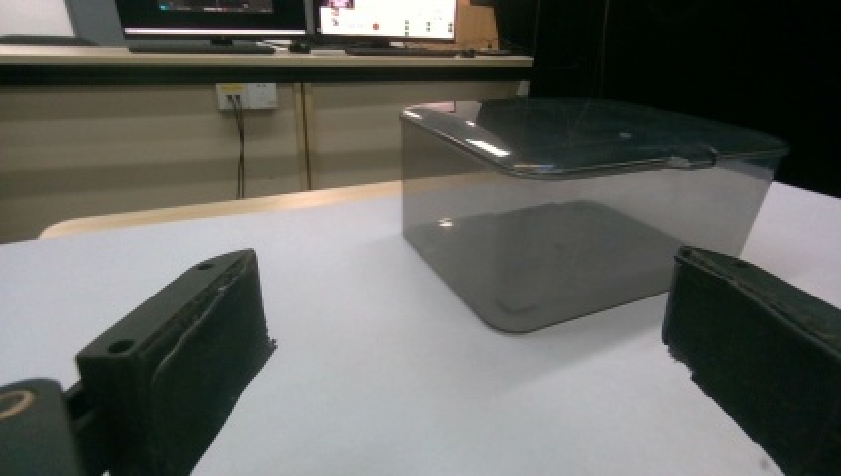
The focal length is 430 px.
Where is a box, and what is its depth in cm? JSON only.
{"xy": [576, 209], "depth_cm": 21.6}
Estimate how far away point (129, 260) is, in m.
0.301
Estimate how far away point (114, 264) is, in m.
0.294
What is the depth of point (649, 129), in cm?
27.1
